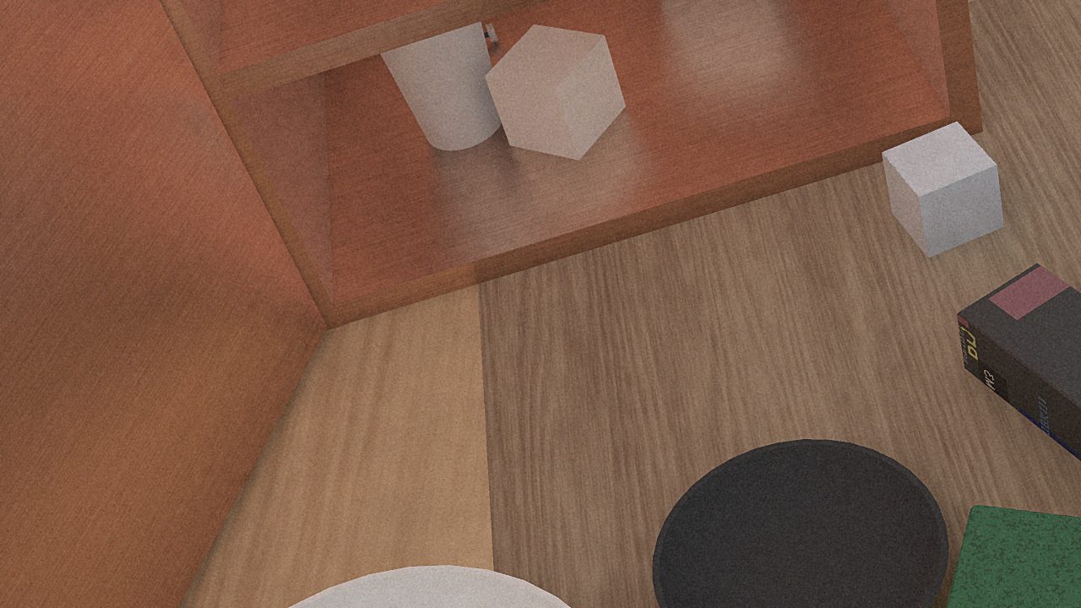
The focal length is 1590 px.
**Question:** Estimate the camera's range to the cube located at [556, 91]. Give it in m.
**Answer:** 0.856 metres.

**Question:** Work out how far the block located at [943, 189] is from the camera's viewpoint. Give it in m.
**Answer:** 0.753 metres.

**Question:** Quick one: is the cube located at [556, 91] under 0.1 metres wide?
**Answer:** Yes.

